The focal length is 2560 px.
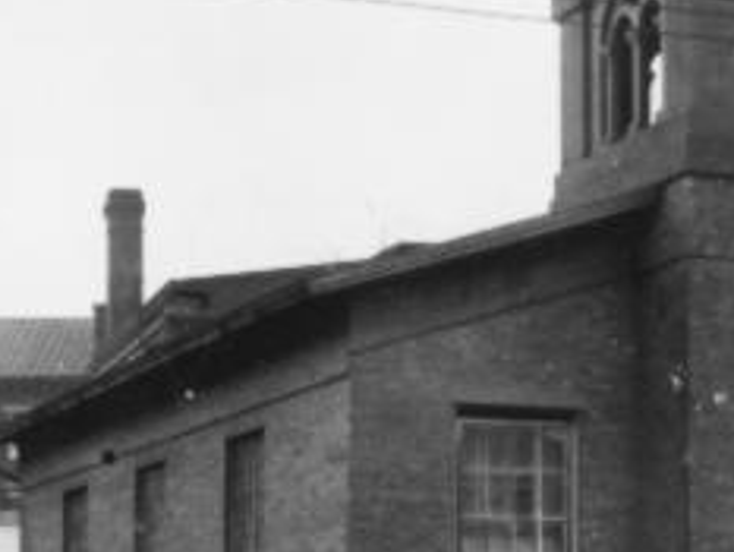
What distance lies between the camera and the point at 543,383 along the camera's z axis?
2312cm

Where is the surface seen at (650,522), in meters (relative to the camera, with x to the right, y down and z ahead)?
(2.57, 2.24, 23.15)

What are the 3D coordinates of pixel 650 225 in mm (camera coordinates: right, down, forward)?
(2583, -467, 23311)

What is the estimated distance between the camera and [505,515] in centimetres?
2311

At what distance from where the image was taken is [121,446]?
3049cm

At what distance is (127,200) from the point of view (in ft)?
204

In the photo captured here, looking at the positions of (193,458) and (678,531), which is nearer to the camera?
(678,531)

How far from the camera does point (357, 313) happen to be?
74.0ft

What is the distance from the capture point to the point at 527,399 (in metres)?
23.0

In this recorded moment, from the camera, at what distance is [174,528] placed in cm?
2827

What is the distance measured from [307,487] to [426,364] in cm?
185

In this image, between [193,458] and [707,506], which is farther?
[193,458]

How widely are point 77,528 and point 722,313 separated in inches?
509

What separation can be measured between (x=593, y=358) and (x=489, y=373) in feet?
3.47

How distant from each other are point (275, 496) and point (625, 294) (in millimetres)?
3950

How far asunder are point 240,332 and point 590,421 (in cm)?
361

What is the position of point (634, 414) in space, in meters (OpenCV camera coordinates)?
(2.46, 1.27, 23.45)

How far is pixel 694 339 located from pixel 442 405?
2316mm

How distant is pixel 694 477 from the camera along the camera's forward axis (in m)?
22.4

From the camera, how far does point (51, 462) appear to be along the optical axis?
112 feet
